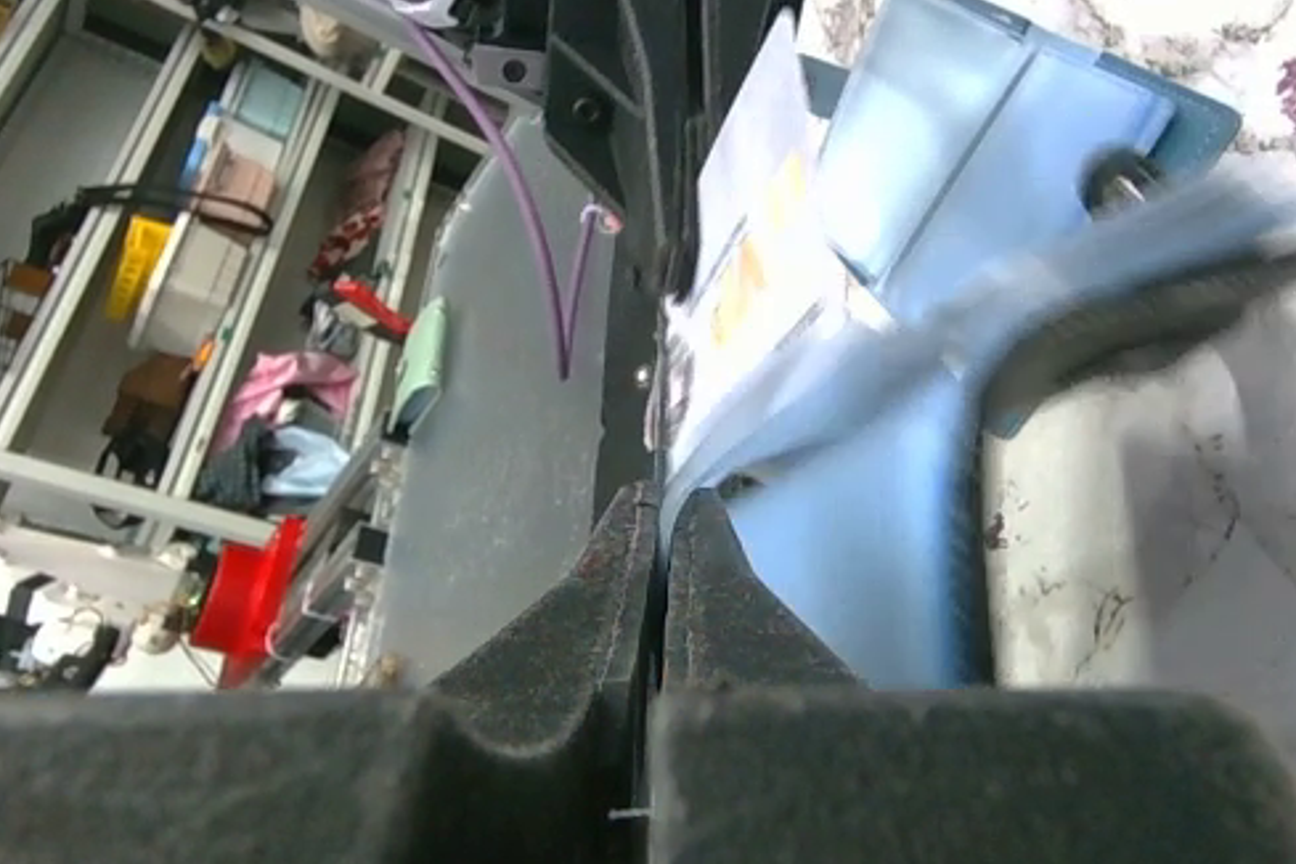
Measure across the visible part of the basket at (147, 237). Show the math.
Real span: about 23.5 cm
Edges: (119, 319), (152, 219)
Span in the image = sqrt((152 - 119)^2 + (319 - 219)^2) = 105 px
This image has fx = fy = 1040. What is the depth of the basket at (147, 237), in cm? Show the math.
Distance from the camera = focal length * real span / span in the image = 1040 * 23.5 / 105 = 232.8 cm
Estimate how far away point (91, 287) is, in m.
2.169
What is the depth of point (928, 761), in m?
0.032
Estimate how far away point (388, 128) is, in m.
3.027
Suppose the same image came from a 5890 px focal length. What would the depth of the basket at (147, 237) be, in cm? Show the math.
Distance from the camera = focal length * real span / span in the image = 5890 * 23.5 / 105 = 1318.2 cm
